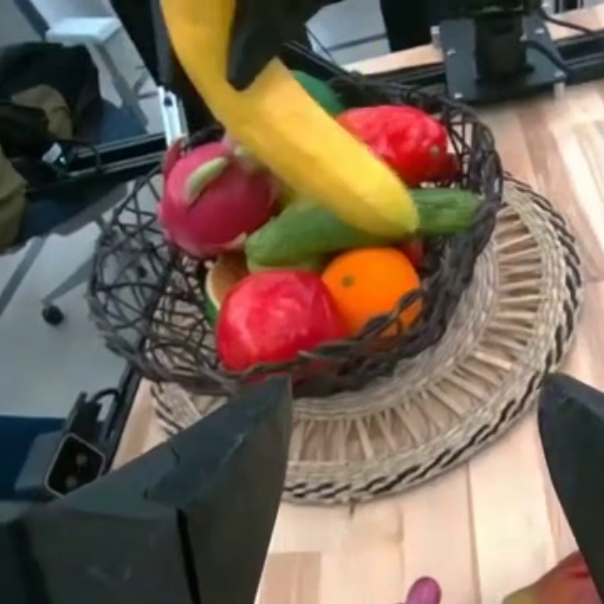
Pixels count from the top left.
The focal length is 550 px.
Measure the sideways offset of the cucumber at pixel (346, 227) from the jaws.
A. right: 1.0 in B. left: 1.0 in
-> B
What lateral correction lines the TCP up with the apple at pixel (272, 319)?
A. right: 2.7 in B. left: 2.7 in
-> B
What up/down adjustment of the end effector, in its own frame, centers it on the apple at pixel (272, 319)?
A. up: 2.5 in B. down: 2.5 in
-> B
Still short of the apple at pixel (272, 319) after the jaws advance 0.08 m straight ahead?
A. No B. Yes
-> B
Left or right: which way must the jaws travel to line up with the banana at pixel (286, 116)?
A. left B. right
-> A
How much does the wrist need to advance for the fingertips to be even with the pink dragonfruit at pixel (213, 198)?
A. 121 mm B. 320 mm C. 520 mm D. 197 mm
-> B
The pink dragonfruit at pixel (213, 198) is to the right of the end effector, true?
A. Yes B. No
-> B
